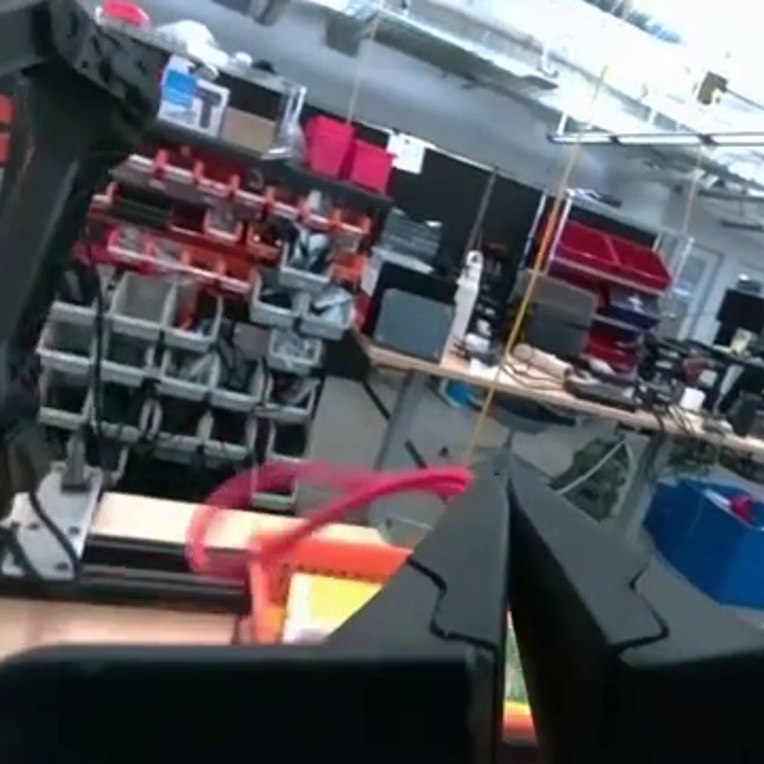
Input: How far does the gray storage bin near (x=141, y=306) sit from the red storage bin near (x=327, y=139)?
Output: About 79.2 cm
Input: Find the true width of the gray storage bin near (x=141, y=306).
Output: About 18.3 cm
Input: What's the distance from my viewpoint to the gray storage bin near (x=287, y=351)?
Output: About 220.4 cm
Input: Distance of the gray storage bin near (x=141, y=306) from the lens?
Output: About 209.5 cm
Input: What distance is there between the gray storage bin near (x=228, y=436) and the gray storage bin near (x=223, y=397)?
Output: About 14.7 cm
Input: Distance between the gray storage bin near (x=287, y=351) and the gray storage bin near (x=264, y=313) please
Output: About 13.9 cm
